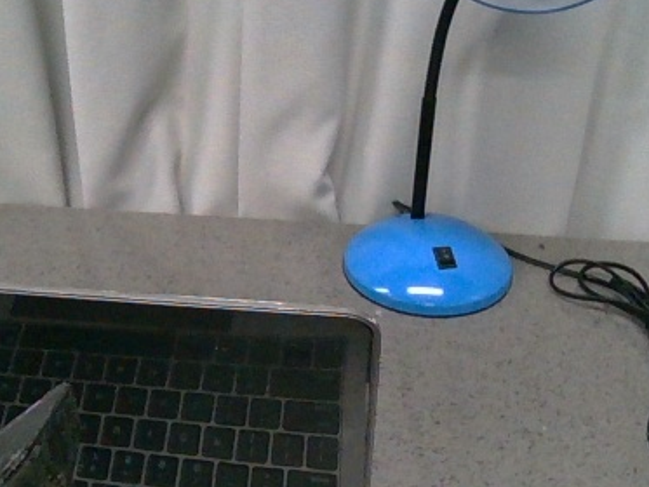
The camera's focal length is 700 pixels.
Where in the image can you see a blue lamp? (432, 266)
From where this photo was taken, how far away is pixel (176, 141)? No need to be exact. 68 cm.
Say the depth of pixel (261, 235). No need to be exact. 65 cm.
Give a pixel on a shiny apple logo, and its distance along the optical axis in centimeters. No shiny apple logo in view.
